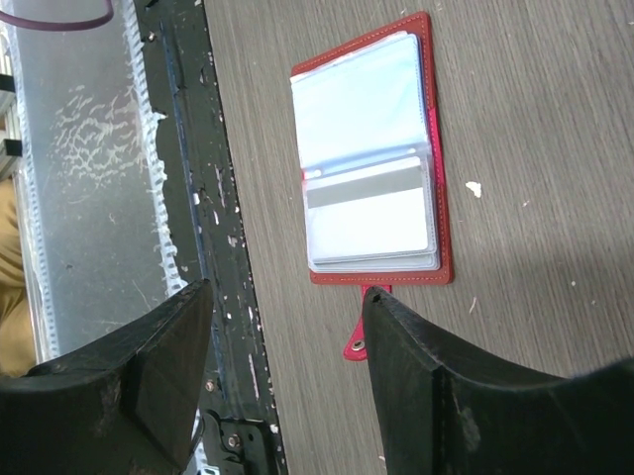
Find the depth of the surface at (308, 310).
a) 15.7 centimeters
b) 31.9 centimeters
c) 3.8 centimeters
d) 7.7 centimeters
b

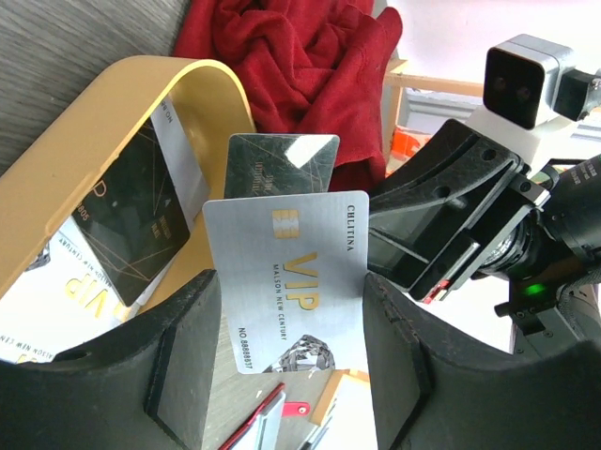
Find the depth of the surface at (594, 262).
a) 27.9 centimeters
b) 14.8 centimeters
a

